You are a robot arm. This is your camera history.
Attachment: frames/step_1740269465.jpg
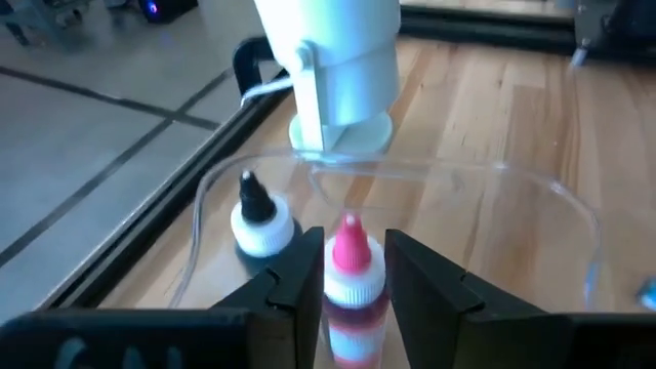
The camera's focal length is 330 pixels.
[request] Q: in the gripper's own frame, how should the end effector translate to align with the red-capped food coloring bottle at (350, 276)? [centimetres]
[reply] Approximately 0.4cm to the left and 1.0cm down.
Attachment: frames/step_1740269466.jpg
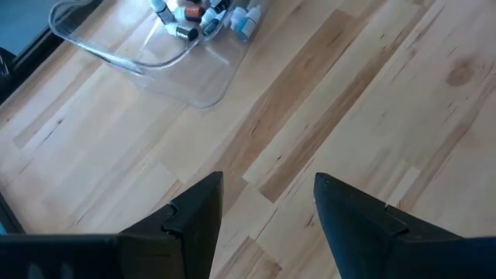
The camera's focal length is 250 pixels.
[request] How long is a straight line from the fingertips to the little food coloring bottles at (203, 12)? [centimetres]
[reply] It measures 30.4cm.
